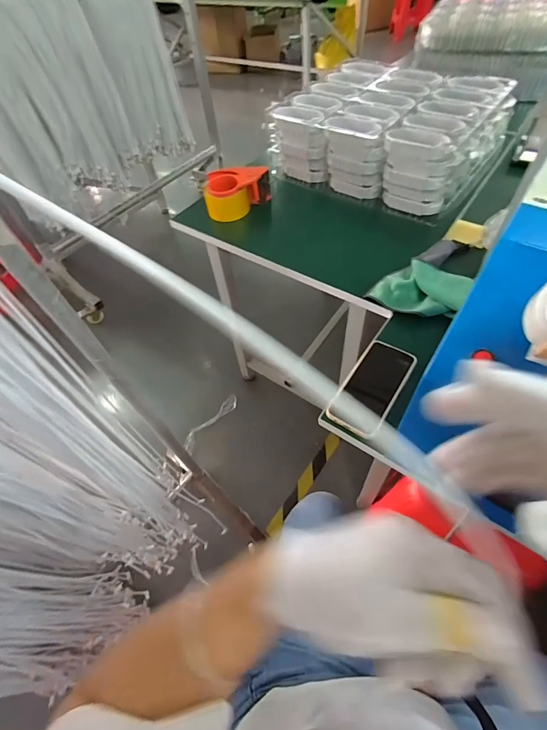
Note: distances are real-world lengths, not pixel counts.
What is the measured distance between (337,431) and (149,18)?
1.801 meters

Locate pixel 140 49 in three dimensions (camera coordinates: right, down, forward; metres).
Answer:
(-0.539, -1.276, 1.418)

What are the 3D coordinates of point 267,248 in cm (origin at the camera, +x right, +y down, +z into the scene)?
(-1.6, -29.9, 89.9)

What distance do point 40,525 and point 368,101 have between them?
1.110 meters

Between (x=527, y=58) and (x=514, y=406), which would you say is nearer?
(x=514, y=406)

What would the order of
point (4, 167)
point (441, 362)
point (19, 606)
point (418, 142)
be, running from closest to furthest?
point (441, 362) → point (19, 606) → point (418, 142) → point (4, 167)

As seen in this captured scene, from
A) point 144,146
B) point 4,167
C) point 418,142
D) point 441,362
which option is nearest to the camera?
point 441,362

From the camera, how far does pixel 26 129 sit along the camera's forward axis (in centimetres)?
124.0

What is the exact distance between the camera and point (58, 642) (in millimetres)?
571

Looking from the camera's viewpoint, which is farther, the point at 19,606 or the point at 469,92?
the point at 469,92

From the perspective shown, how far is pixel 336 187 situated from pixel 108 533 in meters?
0.905

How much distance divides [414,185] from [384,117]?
195 millimetres

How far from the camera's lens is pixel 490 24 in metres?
1.014

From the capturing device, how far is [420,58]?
116.9cm

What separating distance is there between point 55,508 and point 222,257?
715 millimetres

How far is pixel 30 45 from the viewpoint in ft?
3.810

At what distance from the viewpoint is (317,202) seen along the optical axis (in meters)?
0.878

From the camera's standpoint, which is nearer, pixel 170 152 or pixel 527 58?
pixel 527 58

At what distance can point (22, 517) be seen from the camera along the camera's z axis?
46.2cm

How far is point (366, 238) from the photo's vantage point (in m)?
0.854

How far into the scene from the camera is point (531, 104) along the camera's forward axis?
1.059 meters

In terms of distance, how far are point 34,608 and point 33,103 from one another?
153.5cm

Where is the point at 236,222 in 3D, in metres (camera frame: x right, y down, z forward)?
(-0.094, -0.361, 0.887)
